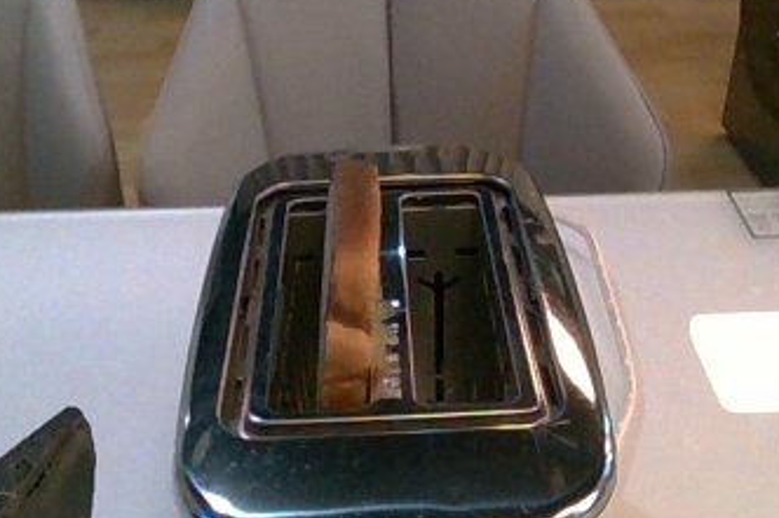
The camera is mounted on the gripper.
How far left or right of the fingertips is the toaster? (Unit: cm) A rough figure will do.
1cm left

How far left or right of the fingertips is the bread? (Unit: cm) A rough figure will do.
3cm left

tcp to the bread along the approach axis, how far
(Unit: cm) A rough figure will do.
21cm

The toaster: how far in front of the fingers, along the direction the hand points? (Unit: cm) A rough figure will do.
14cm

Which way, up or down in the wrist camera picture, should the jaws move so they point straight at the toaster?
Down

